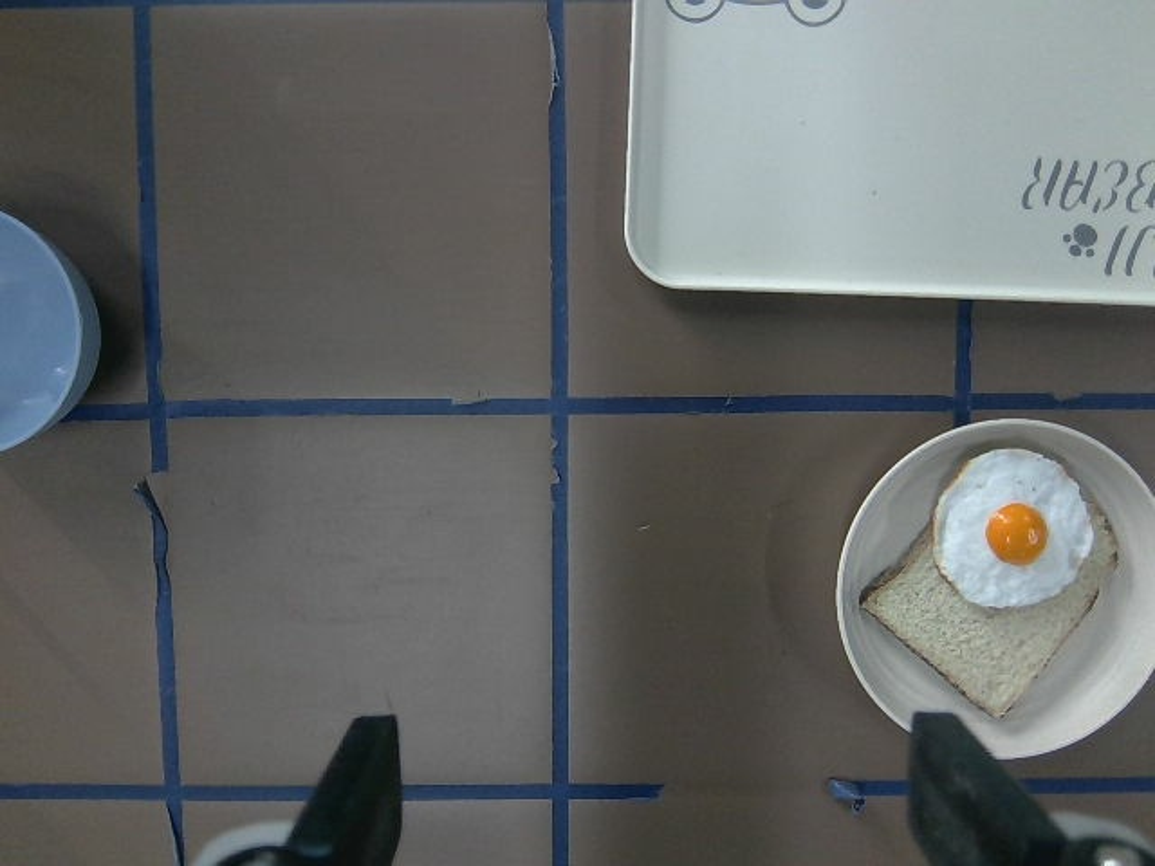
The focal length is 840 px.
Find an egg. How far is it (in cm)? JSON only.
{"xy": [1013, 522], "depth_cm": 47.4}
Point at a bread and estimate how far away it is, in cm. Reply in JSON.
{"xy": [988, 650], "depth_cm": 49.2}
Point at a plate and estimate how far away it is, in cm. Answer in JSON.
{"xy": [1105, 663], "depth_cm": 49.8}
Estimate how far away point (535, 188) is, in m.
0.492
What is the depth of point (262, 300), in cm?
49.7
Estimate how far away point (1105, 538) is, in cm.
49.1
